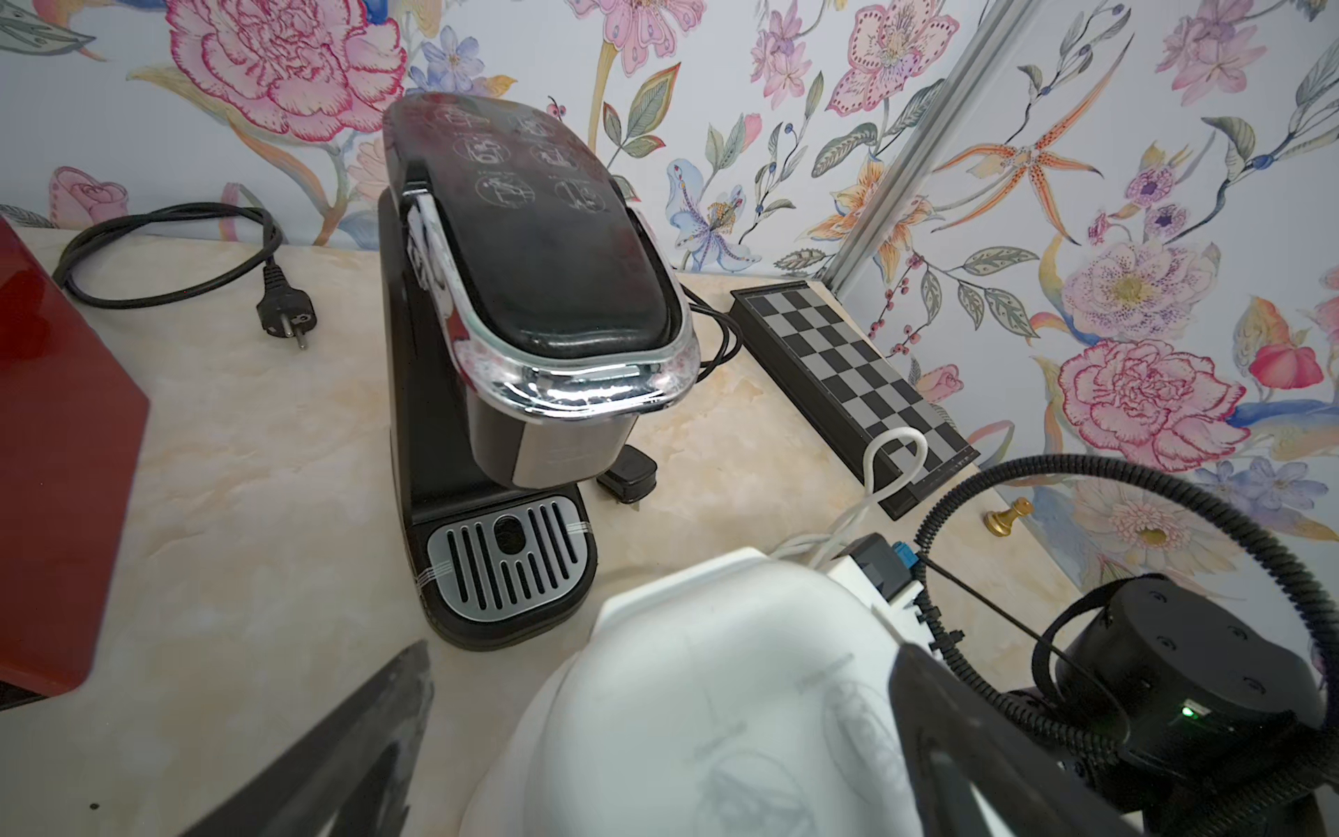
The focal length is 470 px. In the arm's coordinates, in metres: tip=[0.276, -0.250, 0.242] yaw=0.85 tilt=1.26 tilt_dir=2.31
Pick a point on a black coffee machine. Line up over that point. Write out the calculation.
Black coffee machine: at (535, 289)
Where the gripper would land: (520, 814)
Gap right in the image ≈ -0.045 m, after correcting for the viewing angle (in raw pixels, the point is right of the landing spot)
Gap up in the image ≈ 0.108 m
Image right, in the arm's axes = (cos(yaw), sin(yaw)) = (cos(0.85), sin(0.85)) = (0.660, 0.751)
Image up, in the arm's axes = (-sin(yaw), cos(yaw)) = (-0.751, 0.660)
Move = gap right * image right + gap up * image up = -0.045 * (0.660, 0.751) + 0.108 * (-0.751, 0.660) = (-0.111, 0.037) m
Target = tip + move = (0.276, -0.250) + (-0.111, 0.037) = (0.165, -0.213) m
Distance to move = sqrt((-0.111)^2 + 0.037^2) = 0.117 m
Lined up before the move (within 0.02 m)? 0.117 >= 0.02, so no
